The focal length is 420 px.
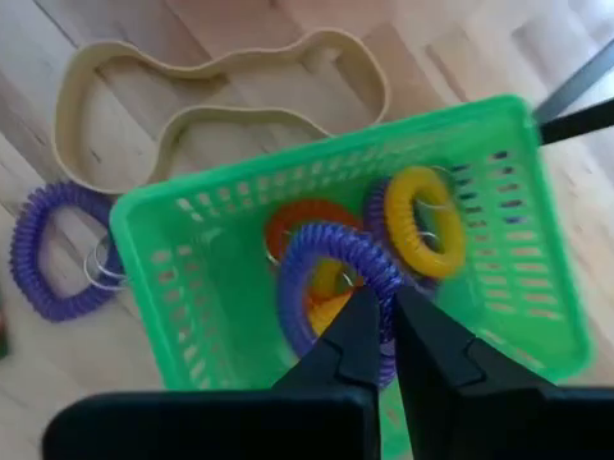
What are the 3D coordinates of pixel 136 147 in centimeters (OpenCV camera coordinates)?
(-7.4, -3.6, 19.1)

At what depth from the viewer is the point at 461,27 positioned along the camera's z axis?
210mm

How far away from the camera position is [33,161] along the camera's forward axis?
187 millimetres

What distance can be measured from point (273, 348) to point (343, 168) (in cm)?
8.9

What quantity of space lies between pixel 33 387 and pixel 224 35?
6.86 inches

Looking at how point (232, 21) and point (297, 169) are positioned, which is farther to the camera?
point (232, 21)

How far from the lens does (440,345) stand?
70mm

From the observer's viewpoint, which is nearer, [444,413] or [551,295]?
[444,413]

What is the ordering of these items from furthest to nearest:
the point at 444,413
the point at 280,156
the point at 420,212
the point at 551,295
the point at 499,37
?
the point at 499,37
the point at 420,212
the point at 551,295
the point at 280,156
the point at 444,413

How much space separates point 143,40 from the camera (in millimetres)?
192

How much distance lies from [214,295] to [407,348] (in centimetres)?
12.5

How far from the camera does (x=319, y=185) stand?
0.182m

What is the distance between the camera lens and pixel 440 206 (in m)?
0.186

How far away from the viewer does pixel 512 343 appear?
0.591 feet

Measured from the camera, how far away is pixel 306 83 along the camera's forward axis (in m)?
0.199

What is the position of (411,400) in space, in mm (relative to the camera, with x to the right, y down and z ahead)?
(21, 34, 80)

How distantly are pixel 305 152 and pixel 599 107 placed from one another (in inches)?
4.58

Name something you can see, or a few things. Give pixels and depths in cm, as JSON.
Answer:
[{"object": "green basket", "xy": [517, 276], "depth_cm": 17.9}]
